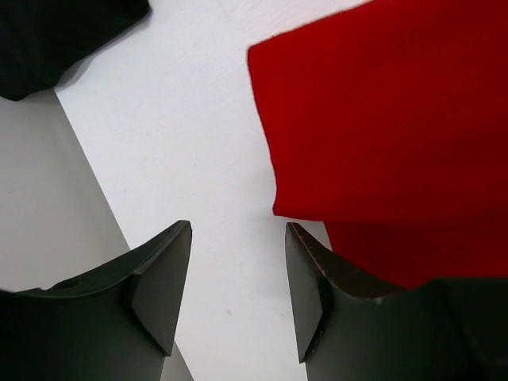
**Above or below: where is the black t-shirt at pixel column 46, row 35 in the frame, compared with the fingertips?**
Above

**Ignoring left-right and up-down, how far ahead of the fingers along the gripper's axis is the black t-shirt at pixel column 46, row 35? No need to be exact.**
Roughly 16 centimetres

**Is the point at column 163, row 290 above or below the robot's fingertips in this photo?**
Below

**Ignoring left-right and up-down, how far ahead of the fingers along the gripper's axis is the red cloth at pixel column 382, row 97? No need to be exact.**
Roughly 4 centimetres

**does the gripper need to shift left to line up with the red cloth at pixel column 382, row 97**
No

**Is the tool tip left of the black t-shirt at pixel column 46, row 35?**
No

